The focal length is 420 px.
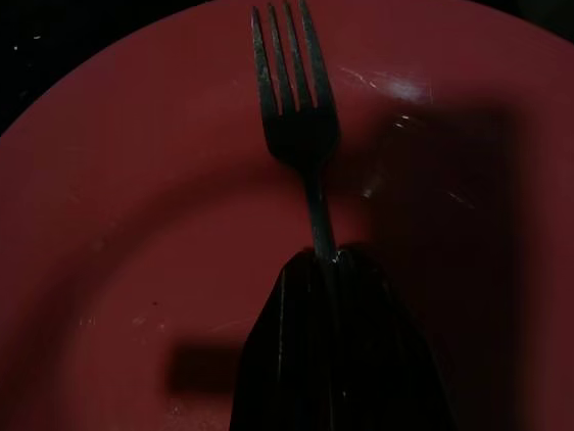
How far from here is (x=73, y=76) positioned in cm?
12.7

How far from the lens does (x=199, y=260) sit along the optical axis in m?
0.118

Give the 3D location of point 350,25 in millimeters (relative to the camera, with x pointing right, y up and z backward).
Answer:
(19, 58, -125)

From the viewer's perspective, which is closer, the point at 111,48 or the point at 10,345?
the point at 10,345

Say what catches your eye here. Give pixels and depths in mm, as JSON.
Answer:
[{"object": "metal fork", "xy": [302, 137], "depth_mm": 121}]

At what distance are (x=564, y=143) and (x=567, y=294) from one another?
4.0 centimetres

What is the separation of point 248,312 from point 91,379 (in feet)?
0.145

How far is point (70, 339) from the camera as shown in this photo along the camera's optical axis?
11.1 centimetres

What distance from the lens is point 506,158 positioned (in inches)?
4.43

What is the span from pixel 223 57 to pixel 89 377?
0.099 metres

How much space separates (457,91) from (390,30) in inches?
1.07

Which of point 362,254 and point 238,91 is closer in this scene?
point 362,254

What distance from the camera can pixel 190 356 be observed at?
0.356 feet

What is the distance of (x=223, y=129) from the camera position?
128 millimetres

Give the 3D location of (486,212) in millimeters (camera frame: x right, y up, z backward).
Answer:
(54, 1, -111)

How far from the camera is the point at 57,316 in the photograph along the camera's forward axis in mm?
112

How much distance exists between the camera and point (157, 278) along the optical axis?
11.7 centimetres

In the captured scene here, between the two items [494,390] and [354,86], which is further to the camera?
[354,86]
